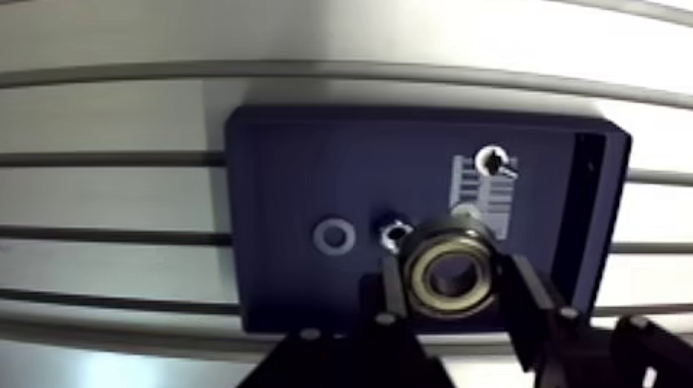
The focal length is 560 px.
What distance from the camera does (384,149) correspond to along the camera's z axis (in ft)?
0.96

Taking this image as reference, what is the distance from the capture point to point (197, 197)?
0.31 m

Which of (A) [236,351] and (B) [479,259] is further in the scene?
(A) [236,351]

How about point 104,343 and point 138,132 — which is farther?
point 104,343

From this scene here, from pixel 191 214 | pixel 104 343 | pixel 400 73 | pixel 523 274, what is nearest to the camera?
pixel 523 274

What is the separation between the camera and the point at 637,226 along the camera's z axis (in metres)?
0.32

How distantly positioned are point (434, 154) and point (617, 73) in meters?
0.12

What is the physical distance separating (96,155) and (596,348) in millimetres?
285

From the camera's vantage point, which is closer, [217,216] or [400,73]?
[400,73]

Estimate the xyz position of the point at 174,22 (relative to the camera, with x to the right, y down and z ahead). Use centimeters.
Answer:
(-8.9, -8.9, 26.9)

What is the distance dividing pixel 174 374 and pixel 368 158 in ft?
0.65

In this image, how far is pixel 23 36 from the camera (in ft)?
0.88

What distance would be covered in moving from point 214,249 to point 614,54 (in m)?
0.26

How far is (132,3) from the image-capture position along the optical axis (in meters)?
0.26

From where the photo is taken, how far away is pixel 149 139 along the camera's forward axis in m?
0.29

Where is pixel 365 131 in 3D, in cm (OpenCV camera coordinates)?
(1.0, -3.3, 28.8)

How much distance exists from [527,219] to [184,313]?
220 millimetres

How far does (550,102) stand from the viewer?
289 mm

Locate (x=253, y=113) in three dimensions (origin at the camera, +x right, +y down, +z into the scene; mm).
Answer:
(-46, -40, 272)

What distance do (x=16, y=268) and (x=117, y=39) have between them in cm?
17.6

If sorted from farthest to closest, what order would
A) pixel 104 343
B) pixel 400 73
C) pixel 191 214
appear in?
1. pixel 104 343
2. pixel 191 214
3. pixel 400 73

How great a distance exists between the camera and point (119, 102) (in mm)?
286

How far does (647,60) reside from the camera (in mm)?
276
